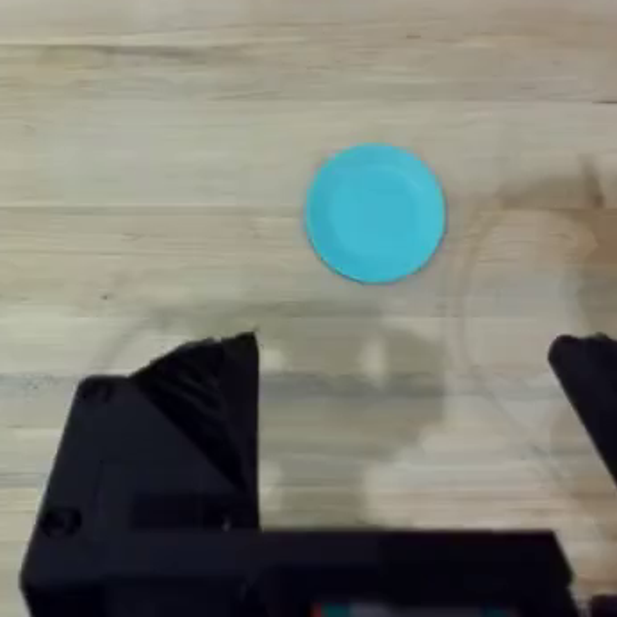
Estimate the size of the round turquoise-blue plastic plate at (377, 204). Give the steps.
Physical span ≈ 11.5 cm
Edge pixels: (305, 213), (444, 213)
Span in the image = 444 - 305 = 139 px
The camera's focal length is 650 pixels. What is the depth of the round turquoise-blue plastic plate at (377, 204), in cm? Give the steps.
Distance from the camera = focal length * physical span / span in the image = 650 * 11.5 / 139 = 53.8 cm
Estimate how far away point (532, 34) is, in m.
0.55
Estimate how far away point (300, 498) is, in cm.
52.8
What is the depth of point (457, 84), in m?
0.55
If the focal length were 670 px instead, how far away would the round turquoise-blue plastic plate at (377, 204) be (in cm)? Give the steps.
Distance from the camera = focal length * physical span / span in the image = 670 * 11.5 / 139 = 55.4 cm
